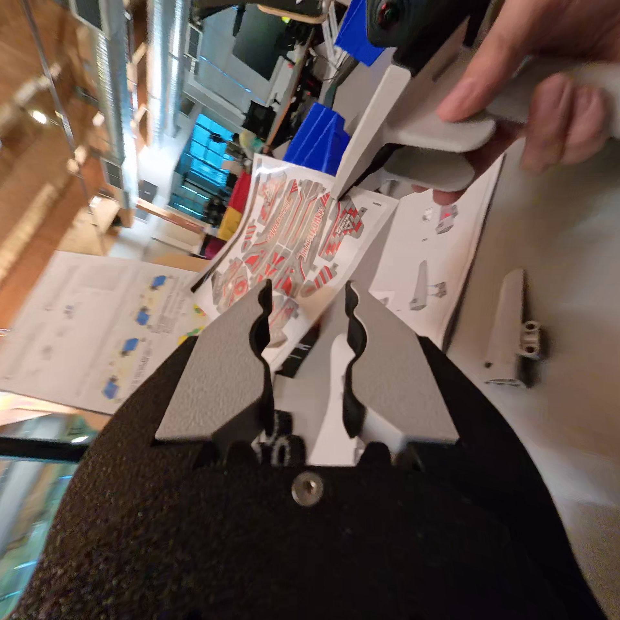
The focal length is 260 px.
Along the camera's viewing axis, the sticker sheet near (295, 234) is 6.1in out.
The z-distance from the camera to pixel (529, 100) is 5.1in.
The camera depth at pixel (323, 378) is 14.6in.
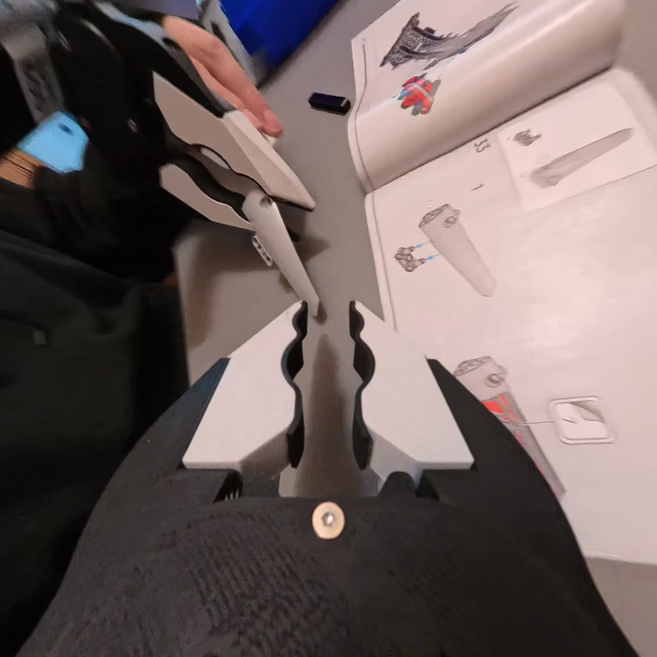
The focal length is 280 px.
Along the camera's viewing axis, the connector near (261, 250) is 7.2in out.
The z-distance from the camera to the grey table near (231, 284) is 9.7in.
The camera depth at pixel (97, 163) is 10.1in.
